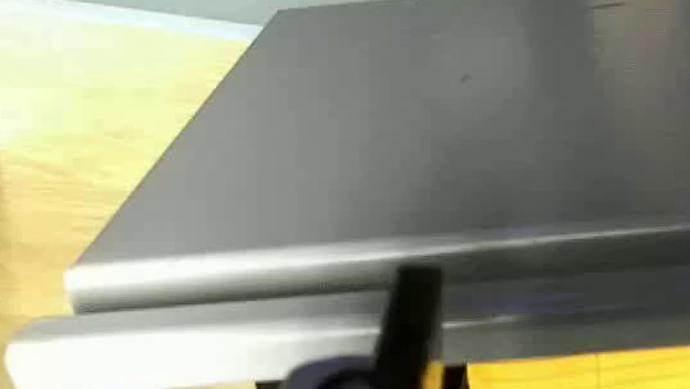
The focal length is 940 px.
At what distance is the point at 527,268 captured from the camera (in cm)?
20.8

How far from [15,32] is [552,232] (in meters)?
0.405

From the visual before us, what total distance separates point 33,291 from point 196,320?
1.359ft

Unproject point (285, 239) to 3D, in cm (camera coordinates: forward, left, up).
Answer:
(22.5, 1.3, -1.1)

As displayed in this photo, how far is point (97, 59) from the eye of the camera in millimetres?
535

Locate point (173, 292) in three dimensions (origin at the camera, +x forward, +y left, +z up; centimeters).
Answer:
(22.5, 3.9, -2.3)

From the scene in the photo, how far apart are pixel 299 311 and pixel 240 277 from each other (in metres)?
0.021

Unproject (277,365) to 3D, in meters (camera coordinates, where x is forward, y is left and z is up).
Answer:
(0.205, 0.014, -0.037)

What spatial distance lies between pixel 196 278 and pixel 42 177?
371 mm

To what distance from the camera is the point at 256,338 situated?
205 millimetres

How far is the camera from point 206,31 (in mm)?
524

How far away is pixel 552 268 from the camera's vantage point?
207 mm

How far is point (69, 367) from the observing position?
21.4 cm

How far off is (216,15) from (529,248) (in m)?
0.386

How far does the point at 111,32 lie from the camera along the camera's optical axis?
1.736ft

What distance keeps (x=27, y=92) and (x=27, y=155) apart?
37mm

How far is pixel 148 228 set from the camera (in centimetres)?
24.1

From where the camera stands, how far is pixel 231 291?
22.3 cm
